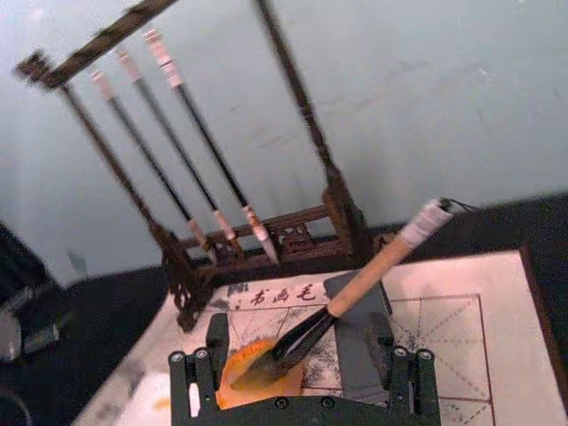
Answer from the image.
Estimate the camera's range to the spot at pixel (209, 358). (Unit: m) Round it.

0.14 m

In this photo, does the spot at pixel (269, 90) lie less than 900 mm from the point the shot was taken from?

yes

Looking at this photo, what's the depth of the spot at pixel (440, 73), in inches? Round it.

14 in

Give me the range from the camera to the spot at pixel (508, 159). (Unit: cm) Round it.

38 cm

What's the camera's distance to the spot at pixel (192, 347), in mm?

436 mm

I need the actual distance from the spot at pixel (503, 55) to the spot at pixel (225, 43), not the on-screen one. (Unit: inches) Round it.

12 in

